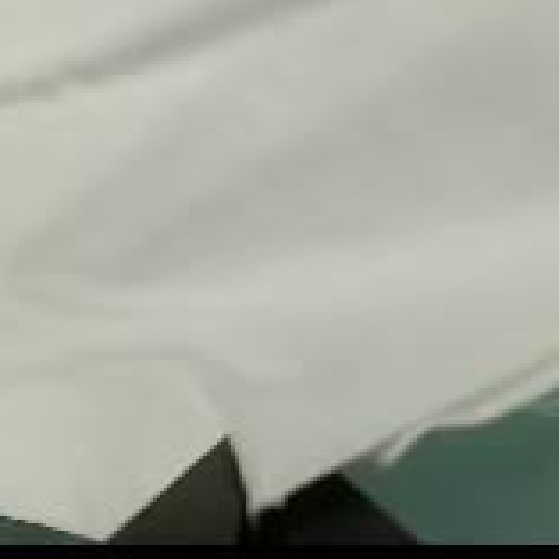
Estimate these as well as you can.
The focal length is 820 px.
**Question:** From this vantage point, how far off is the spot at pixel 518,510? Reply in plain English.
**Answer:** About 33.3 cm.

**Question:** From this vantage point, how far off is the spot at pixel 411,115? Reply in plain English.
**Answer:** About 33.1 cm.

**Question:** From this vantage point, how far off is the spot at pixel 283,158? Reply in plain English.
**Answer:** About 36.4 cm.

